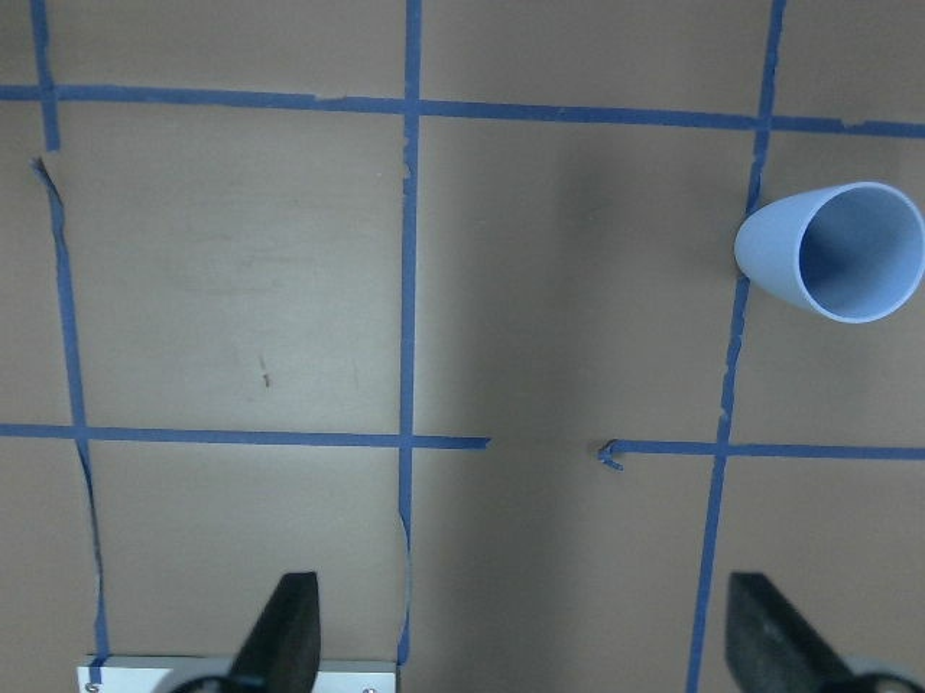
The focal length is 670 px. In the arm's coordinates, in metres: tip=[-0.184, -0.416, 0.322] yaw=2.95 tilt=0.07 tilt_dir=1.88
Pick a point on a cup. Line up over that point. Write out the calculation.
Cup: at (836, 251)
Where the gripper would land: (470, 347)
Gap right in the image ≈ 0.245 m
Gap up in the image ≈ 0.065 m
Image right, in the arm's axes = (cos(yaw), sin(yaw)) = (cos(2.95), sin(2.95)) = (-0.982, 0.190)
Image up, in the arm's axes = (-sin(yaw), cos(yaw)) = (-0.190, -0.982)
Move = gap right × image right + gap up × image up = 0.245 × (-0.982, 0.190) + 0.065 × (-0.190, -0.982) = (-0.253, -0.017) m
New position = tip + move = (-0.184, -0.416) + (-0.253, -0.017) = (-0.437, -0.433) m
Length of the move = √((-0.253)² + (-0.017)²) = 0.254 m
Already lined up (within 0.02 m)? 0.254 ≥ 0.02, so no
